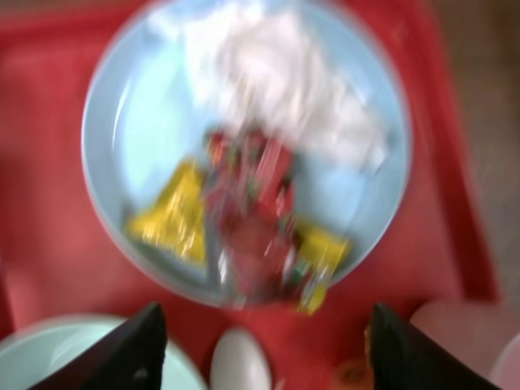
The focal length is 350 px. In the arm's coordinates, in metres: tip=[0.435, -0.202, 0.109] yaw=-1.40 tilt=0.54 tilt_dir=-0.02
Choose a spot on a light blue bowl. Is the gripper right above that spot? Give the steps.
Light blue bowl: at (145, 125)
Going straight down, the gripper lands at: (254, 288)
Error right in the image: about -0.061 m
Error up in the image: about 0.083 m
Image right, in the arm's axes = (cos(yaw), sin(yaw)) = (cos(-1.40), sin(-1.40)) = (0.170, -0.985)
Image up, in the arm's axes = (-sin(yaw), cos(yaw)) = (0.985, 0.170)
Move = error right * image right + error up * image up = -0.061 * (0.170, -0.985) + 0.083 * (0.985, 0.170) = (0.071, 0.074) m
New position = tip + move = (0.435, -0.202) + (0.071, 0.074) = (0.506, -0.128) m
Length of the move = sqrt(0.071^2 + 0.074^2) = 0.103 m
Lined up (within 0.02 m)? 0.103 >= 0.02, so no
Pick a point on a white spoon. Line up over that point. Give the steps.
White spoon: at (239, 373)
Going straight down, the gripper lands at: (254, 288)
Error right in the image: about -0.002 m
Error up in the image: about -0.060 m
Image right, in the arm's axes = (cos(yaw), sin(yaw)) = (cos(-1.40), sin(-1.40)) = (0.170, -0.985)
Image up, in the arm's axes = (-sin(yaw), cos(yaw)) = (0.985, 0.170)
Move = error right * image right + error up * image up = -0.002 * (0.170, -0.985) + (-0.060) * (0.985, 0.170) = (-0.059, -0.008) m
New position = tip + move = (0.435, -0.202) + (-0.059, -0.008) = (0.376, -0.210) m
Length of the move = sqrt((-0.059)^2 + (-0.008)^2) = 0.060 m
Lined up to begin with (within 0.02 m)? 0.060 >= 0.02, so no
